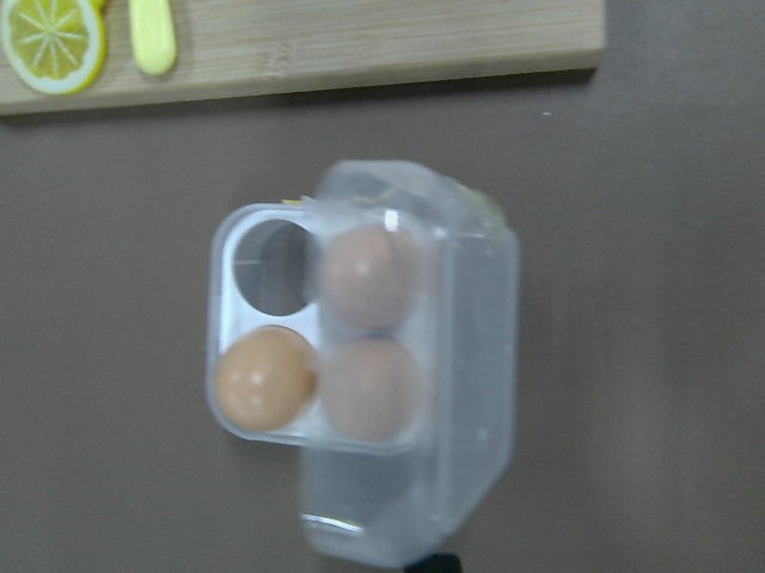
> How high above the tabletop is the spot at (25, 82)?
Its height is 0.019m.
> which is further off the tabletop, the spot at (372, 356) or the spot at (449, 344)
The spot at (449, 344) is higher.
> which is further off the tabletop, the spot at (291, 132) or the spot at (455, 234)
The spot at (455, 234) is higher.
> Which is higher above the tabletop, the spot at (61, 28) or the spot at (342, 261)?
It's the spot at (342, 261).
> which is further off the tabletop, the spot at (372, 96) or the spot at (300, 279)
It's the spot at (300, 279).
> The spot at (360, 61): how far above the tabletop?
Its height is 0.017m.
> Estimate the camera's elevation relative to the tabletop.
The camera is at 0.255m.
